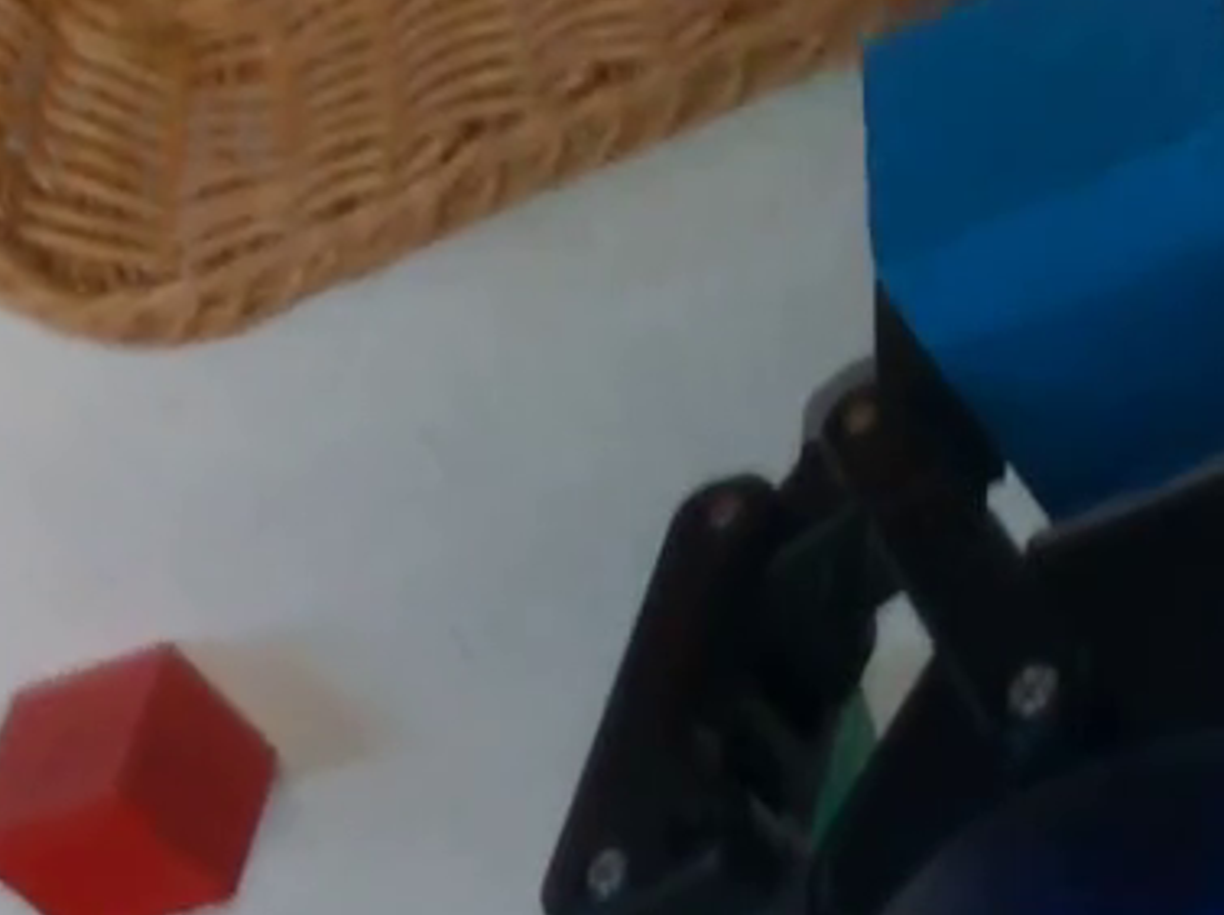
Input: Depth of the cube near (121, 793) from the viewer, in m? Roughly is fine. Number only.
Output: 0.48
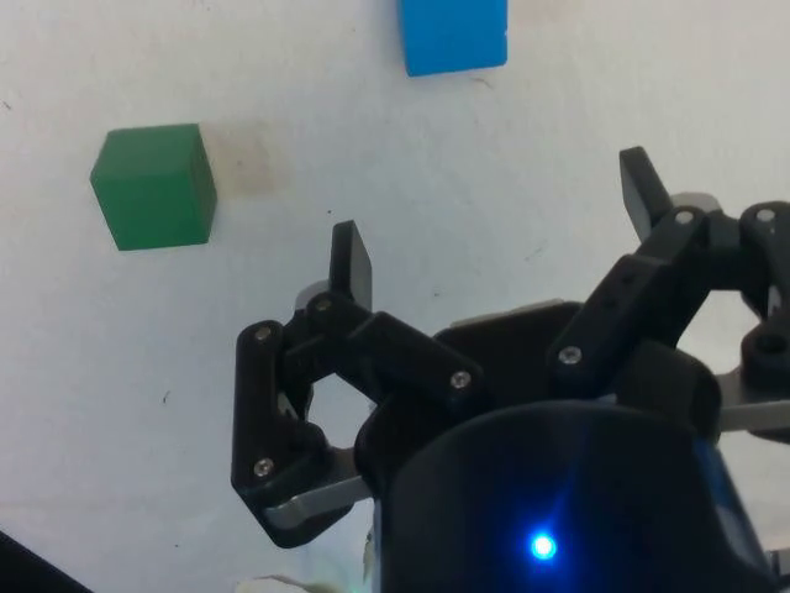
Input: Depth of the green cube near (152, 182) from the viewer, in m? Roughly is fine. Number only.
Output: 0.39
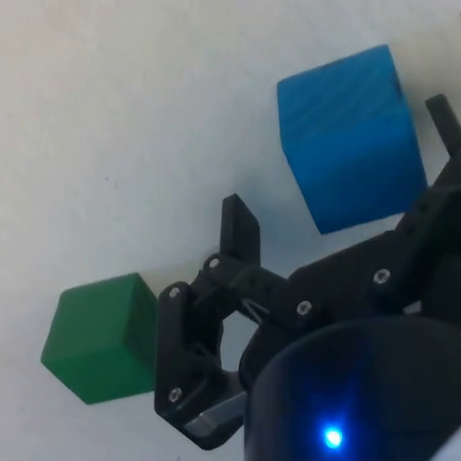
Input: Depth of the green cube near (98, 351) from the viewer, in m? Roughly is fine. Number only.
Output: 0.31
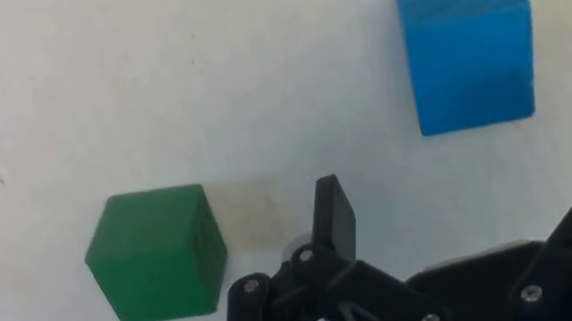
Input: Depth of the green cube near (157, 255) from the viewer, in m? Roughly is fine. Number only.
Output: 0.34
